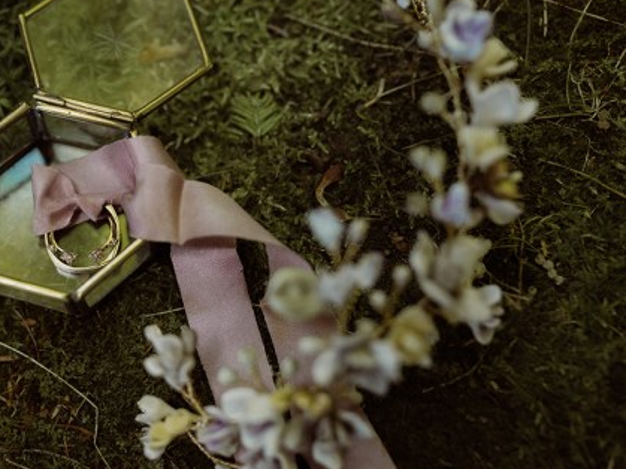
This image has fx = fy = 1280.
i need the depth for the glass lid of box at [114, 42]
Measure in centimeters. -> 40.2cm.
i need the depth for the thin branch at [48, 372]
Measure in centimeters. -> 36.6cm.
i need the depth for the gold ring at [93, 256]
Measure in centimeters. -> 36.9cm.
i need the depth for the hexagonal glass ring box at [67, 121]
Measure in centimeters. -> 37.5cm.
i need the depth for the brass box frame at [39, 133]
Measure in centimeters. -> 38.4cm.
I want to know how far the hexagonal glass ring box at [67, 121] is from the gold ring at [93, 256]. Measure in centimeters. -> 4.1cm.
